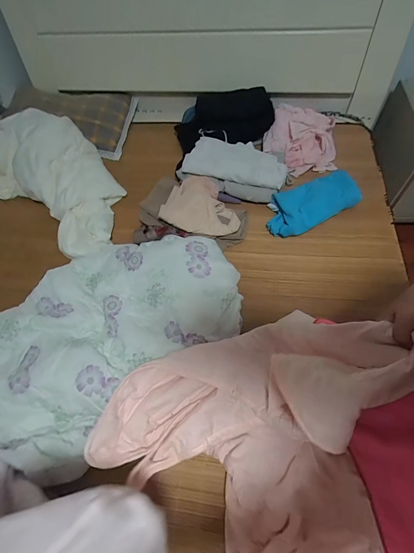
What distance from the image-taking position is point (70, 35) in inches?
42.74

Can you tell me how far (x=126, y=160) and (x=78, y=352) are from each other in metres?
0.800

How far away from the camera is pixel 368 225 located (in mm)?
929

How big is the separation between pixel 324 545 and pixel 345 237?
2.474ft

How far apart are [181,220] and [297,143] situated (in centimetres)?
51.5

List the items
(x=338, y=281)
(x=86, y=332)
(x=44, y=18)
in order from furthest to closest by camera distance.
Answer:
(x=44, y=18) → (x=338, y=281) → (x=86, y=332)

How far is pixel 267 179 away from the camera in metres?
1.019

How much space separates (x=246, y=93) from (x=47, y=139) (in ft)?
2.513

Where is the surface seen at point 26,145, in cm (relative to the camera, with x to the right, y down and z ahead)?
(-59.7, -43.0, 94.9)

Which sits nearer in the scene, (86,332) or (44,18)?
(86,332)

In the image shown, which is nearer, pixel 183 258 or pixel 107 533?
pixel 107 533

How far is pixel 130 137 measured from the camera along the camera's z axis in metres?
1.198

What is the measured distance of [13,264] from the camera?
3.010 ft

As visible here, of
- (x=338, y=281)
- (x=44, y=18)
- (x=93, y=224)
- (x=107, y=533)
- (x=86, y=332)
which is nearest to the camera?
(x=107, y=533)

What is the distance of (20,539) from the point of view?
32.6cm

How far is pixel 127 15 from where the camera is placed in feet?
3.137

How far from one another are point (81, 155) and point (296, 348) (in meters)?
0.966

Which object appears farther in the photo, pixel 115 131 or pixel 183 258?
pixel 115 131

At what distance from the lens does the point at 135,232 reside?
88.3 centimetres

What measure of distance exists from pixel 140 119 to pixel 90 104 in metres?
0.230

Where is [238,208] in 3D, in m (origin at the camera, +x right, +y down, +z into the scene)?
(0.103, -0.223, 0.949)

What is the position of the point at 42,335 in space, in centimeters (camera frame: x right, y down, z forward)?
(-42.0, 15.2, 73.6)

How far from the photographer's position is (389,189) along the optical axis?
1.168 metres
